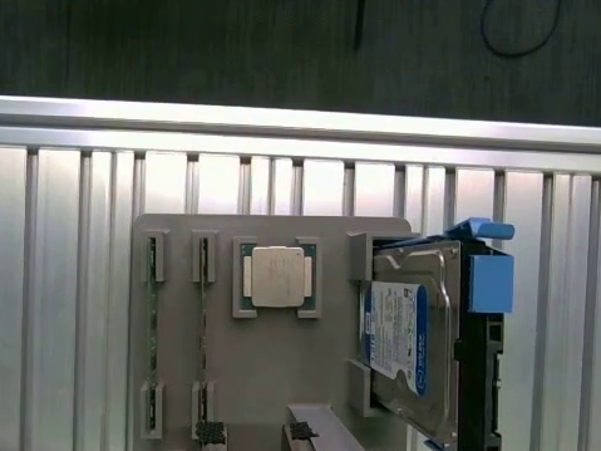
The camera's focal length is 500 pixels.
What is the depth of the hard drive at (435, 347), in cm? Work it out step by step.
Actual size ≈ 10.1 cm
Edge pixels: (432, 442), (439, 241)
Apparent size = √((439 − 432)² + (442 − 241)²) = 201 px
Distance from the camera = focal length × actual size / apparent size = 500 × 10.1 / 201 = 25.1 cm
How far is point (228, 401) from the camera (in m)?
0.368
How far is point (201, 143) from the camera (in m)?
0.373
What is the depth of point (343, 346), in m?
0.373
